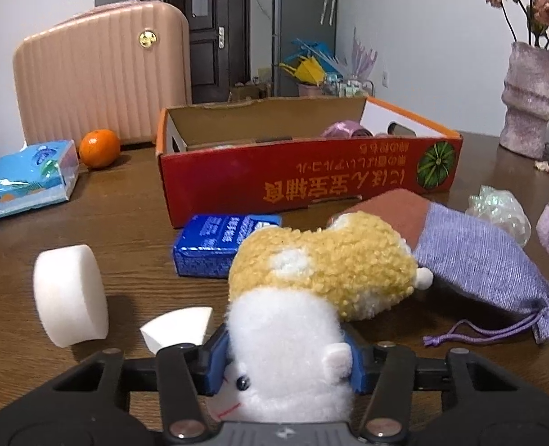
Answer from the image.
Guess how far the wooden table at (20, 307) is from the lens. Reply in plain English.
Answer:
The distance between the camera and the wooden table at (20, 307) comes out to 20.5 cm.
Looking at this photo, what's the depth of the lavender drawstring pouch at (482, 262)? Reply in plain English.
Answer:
Relative to the camera, the lavender drawstring pouch at (482, 262) sits at a depth of 17.4 cm.
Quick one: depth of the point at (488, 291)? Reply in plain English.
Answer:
In this image, the depth of the point at (488, 291) is roughly 16.5 cm.
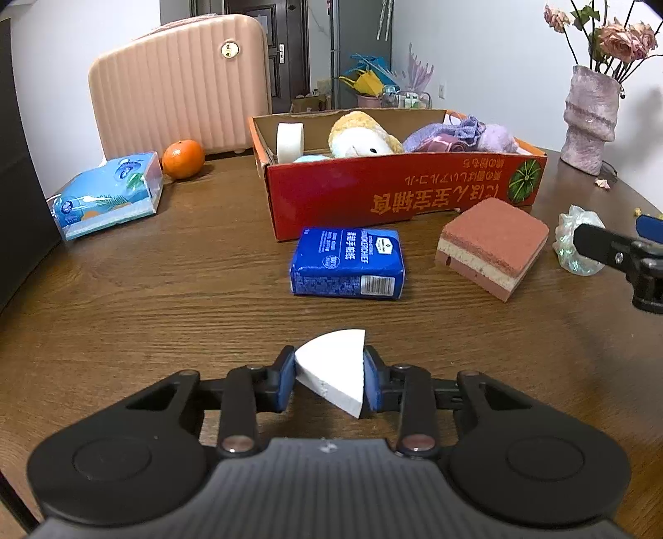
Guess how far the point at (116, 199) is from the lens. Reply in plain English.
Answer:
The distance between the camera and the point at (116, 199) comes out to 28.2 cm.
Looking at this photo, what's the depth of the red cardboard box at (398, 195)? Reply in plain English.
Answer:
Relative to the camera, the red cardboard box at (398, 195) sits at a depth of 26.6 cm.
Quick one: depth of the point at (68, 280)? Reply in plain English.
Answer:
In this image, the depth of the point at (68, 280) is roughly 23.5 cm.
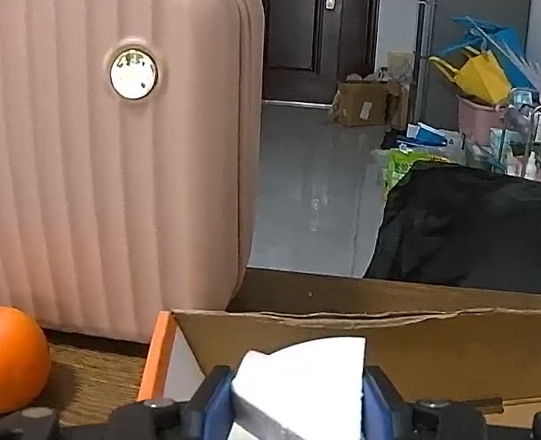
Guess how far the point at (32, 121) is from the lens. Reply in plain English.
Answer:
The distance between the camera and the point at (32, 121) comes out to 28.4 cm.
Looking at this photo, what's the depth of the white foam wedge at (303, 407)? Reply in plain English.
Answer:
Relative to the camera, the white foam wedge at (303, 407) sits at a depth of 13.4 cm.
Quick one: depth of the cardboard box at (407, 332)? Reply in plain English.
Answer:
In this image, the depth of the cardboard box at (407, 332) is roughly 27.5 cm.
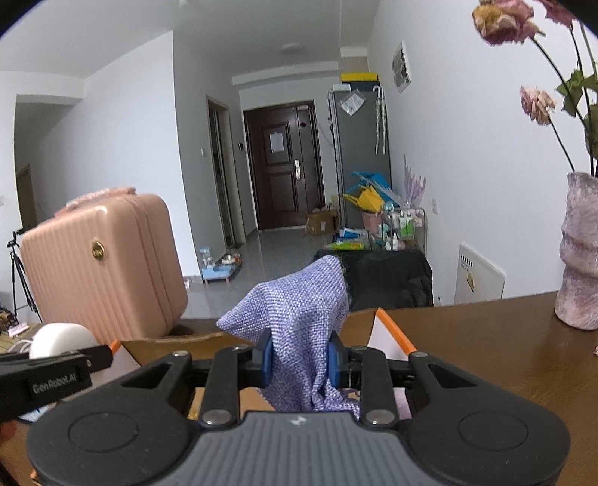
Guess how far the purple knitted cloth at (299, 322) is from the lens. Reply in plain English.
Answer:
The distance between the camera and the purple knitted cloth at (299, 322) comes out to 12.6 cm.
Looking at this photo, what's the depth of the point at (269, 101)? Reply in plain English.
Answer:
Relative to the camera, the point at (269, 101) sits at a depth of 395.2 cm.
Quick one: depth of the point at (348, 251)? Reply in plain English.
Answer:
In this image, the depth of the point at (348, 251) is roughly 112.3 cm.
